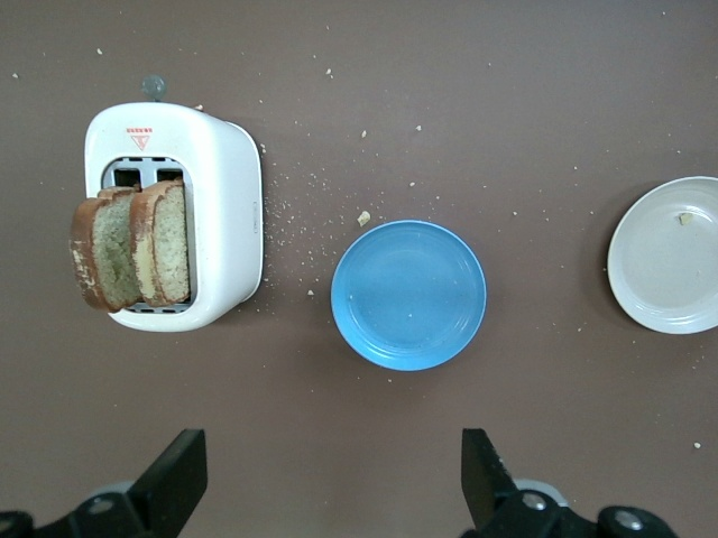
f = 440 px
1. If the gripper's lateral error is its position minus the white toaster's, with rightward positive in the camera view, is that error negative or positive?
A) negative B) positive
B)
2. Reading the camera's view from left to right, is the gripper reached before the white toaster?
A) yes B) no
B)
